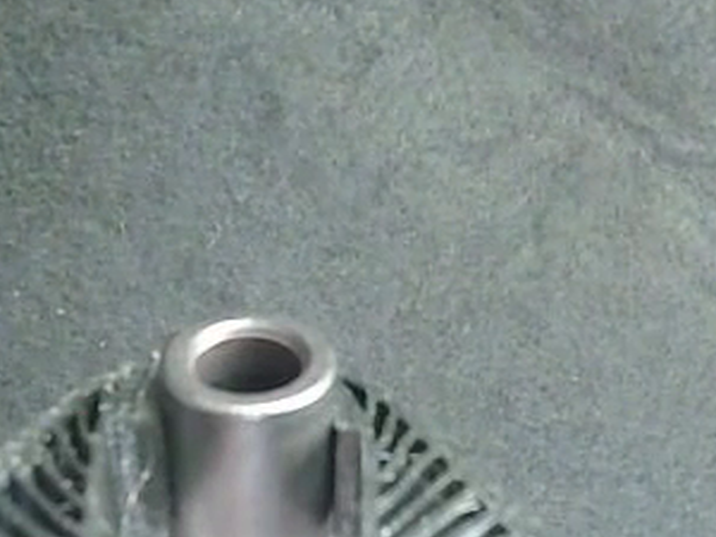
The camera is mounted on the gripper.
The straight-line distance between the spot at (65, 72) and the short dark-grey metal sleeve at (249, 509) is 9.5 cm.
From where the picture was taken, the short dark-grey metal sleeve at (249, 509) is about 12.0 cm away.
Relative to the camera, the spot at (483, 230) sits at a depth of 22.4 cm.
